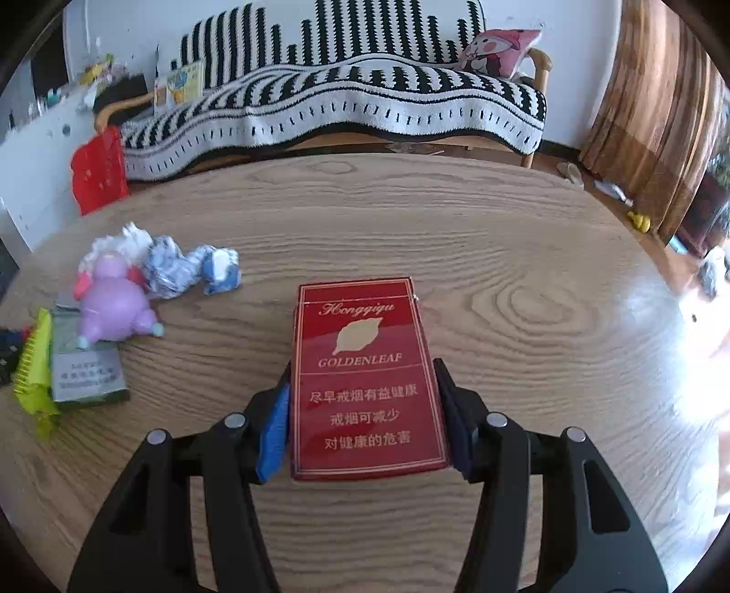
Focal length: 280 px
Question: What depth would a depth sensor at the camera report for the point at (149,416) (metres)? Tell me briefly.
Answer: Roughly 0.113m from the viewpoint.

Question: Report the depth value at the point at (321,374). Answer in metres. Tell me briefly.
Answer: About 0.102m from the camera.

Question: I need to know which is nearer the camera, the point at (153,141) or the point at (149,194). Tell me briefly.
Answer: That would be the point at (149,194).

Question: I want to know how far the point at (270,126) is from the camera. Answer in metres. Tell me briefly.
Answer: Roughly 0.644m.

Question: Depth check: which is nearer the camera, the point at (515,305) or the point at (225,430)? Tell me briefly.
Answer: The point at (225,430) is closer.

